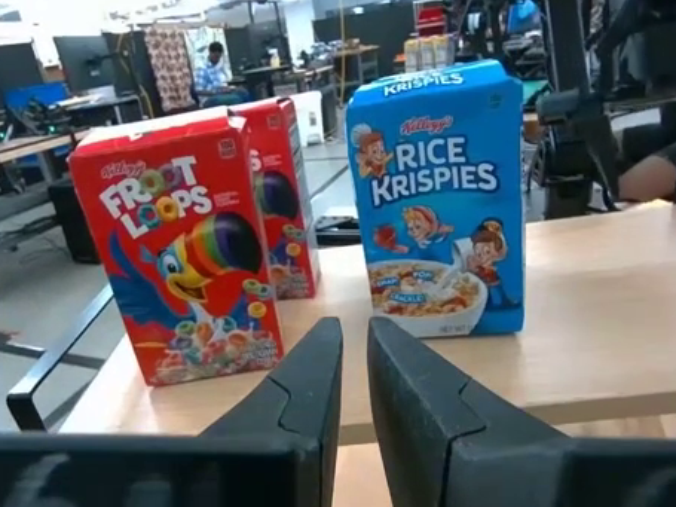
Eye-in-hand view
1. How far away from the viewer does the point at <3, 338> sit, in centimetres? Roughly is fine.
232 cm
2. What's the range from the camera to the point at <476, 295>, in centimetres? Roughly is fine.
23 cm
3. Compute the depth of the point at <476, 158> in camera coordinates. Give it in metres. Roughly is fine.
0.21 m
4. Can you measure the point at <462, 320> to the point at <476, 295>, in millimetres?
15 mm
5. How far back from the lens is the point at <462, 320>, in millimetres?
238 mm
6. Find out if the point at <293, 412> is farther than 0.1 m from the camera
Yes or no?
no
